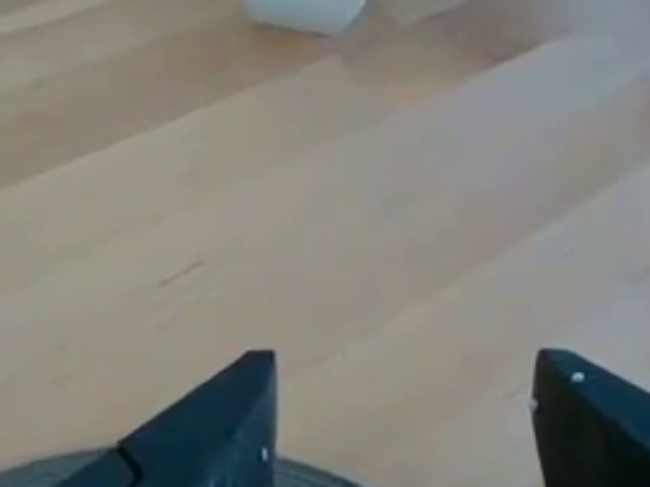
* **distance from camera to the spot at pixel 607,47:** 50.3 cm.
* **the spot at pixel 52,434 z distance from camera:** 31.1 cm.
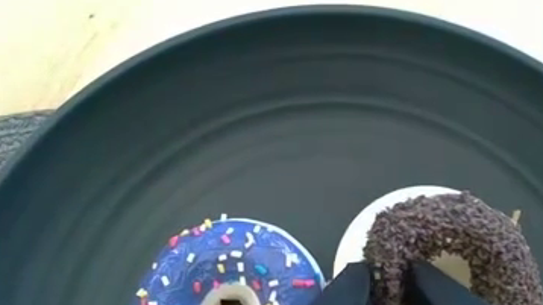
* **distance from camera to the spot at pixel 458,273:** 10.5 cm.
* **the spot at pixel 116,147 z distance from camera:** 14.4 cm.
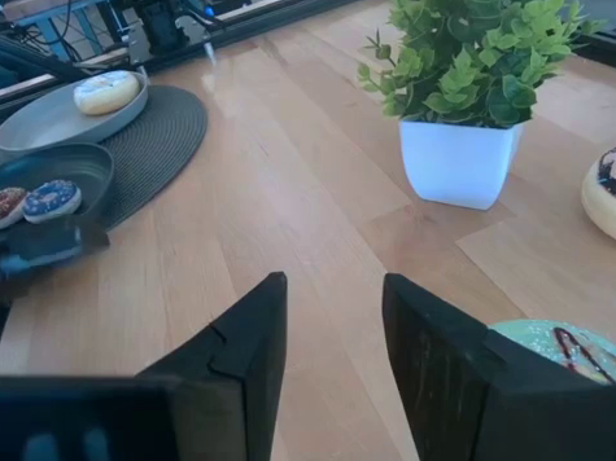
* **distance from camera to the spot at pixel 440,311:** 8.3 cm.
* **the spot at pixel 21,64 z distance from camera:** 58.1 cm.
